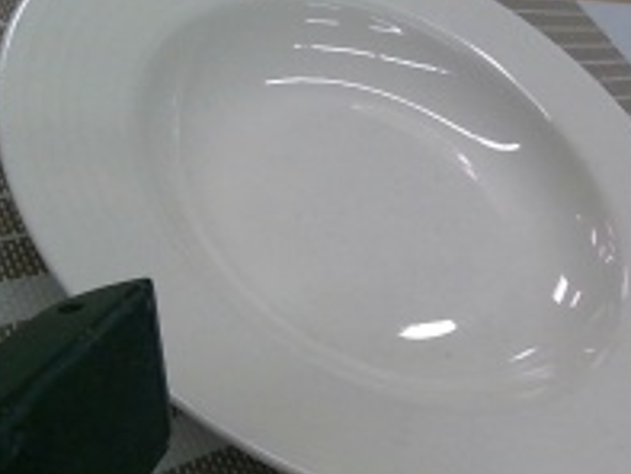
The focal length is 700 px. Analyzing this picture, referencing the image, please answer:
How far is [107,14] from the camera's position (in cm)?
19.6

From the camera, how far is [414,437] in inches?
5.83

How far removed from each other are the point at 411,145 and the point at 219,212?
0.269ft

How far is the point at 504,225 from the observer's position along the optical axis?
0.795 ft

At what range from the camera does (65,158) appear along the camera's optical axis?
0.534ft

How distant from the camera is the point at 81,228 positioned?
0.151 m

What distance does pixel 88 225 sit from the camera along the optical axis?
153 millimetres

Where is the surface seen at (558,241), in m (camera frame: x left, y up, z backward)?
(-0.086, -0.001, -0.235)

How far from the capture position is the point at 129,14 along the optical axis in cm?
20.1

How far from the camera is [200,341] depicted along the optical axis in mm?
145

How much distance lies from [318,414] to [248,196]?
0.272 ft

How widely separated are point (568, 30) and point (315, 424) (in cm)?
30.8

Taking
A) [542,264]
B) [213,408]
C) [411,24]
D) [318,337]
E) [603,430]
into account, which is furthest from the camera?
[411,24]

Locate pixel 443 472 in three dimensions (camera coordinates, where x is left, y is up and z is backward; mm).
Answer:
(-27, -50, -141)

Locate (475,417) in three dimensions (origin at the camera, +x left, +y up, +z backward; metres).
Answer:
(-0.039, -0.044, -0.162)

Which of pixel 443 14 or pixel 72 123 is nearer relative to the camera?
pixel 72 123

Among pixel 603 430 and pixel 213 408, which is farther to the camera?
pixel 603 430

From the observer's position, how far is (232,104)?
22.2 centimetres

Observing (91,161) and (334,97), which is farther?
(334,97)

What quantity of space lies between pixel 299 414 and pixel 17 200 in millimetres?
69

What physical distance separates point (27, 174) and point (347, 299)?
8.7 centimetres

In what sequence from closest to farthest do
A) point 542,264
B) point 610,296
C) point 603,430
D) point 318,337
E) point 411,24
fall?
1. point 603,430
2. point 318,337
3. point 610,296
4. point 542,264
5. point 411,24

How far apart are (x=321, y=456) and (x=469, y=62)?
6.97 inches
